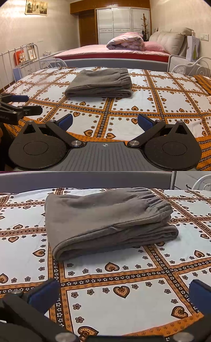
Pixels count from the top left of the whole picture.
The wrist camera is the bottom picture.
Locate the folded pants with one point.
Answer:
[107, 221]

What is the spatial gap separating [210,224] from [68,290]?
1.513 feet

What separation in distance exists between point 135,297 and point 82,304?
82 millimetres

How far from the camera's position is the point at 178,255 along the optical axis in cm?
40.5

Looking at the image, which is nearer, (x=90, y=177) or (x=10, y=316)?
(x=10, y=316)

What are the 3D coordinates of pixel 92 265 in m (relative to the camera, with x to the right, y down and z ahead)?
(-0.024, 0.016, 0.363)

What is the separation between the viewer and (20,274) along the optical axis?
32.9cm

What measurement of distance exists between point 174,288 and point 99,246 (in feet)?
0.523

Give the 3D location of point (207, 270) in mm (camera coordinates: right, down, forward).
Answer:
(203, 33, 362)

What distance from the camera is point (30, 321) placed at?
73 millimetres

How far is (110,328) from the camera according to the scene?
25.5cm

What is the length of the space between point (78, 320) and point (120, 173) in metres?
1.190

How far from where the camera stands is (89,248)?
14.98 inches

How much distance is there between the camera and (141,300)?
299 millimetres

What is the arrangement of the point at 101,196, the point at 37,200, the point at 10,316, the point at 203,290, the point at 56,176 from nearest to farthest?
1. the point at 10,316
2. the point at 203,290
3. the point at 101,196
4. the point at 37,200
5. the point at 56,176

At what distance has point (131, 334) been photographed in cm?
24.8

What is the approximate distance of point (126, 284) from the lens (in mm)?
329

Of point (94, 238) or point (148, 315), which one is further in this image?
point (94, 238)
